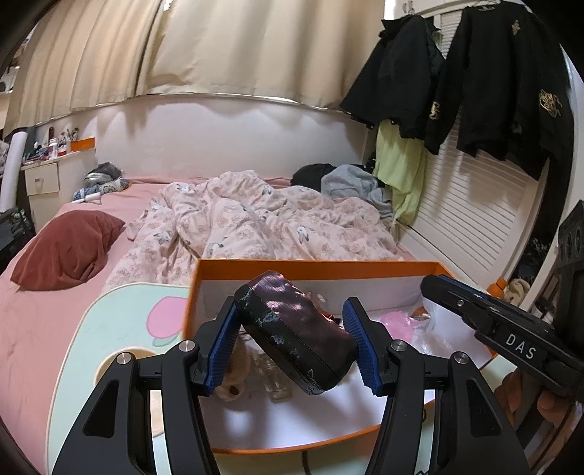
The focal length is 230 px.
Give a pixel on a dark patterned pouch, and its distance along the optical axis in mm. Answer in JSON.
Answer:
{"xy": [295, 336], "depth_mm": 83}

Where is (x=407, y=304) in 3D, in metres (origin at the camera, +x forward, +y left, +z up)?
(0.237, -0.141, -0.072)

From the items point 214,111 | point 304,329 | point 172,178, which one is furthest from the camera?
point 172,178

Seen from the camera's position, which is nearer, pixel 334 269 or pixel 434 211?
pixel 334 269

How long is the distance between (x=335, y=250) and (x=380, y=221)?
1.675 ft

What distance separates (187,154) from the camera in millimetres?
1198

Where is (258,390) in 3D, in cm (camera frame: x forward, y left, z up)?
(14.1, 2.3, -10.9)

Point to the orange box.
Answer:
(313, 263)

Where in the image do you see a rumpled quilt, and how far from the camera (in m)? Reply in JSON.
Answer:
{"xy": [256, 223], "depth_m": 0.593}

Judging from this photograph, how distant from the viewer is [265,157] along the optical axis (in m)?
1.317

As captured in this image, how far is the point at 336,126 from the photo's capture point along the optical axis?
128.5 cm

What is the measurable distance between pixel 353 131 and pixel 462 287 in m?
1.464

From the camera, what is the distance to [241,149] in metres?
1.260

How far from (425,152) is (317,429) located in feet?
3.703

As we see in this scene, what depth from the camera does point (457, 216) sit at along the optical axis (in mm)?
729

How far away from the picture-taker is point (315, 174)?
4.201 ft

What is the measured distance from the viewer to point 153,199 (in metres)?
0.860

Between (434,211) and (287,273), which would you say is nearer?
(287,273)

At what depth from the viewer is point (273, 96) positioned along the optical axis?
108.6 centimetres

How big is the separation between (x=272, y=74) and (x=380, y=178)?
2.786ft
